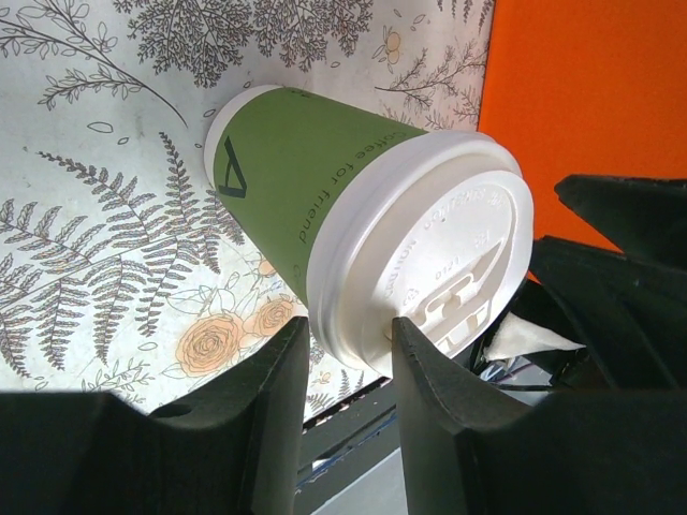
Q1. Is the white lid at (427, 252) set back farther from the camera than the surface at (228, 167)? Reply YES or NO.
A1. NO

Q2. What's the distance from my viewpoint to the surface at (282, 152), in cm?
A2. approximately 15.6 cm

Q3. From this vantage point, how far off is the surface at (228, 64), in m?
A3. approximately 0.197 m

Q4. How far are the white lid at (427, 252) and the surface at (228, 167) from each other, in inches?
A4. approximately 3.6 in

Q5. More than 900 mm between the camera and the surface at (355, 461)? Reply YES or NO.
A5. NO

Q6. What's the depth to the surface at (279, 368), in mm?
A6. approximately 97 mm

